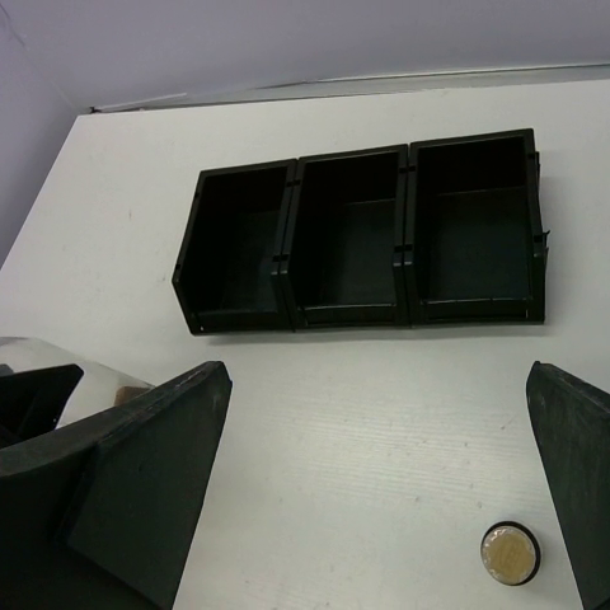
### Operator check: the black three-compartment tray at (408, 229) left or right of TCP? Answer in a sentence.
To reach the black three-compartment tray at (408, 229), the hand has to go right.

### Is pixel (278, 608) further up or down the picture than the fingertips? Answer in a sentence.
In the picture, pixel (278, 608) appears further down.

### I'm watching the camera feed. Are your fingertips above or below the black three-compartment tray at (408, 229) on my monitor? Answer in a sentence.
The fingertips appear below the black three-compartment tray at (408, 229) in the image.

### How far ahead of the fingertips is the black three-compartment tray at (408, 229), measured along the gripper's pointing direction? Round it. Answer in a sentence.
In the gripper's forward direction, the gap from the tips to the black three-compartment tray at (408, 229) measures 0.27 m.

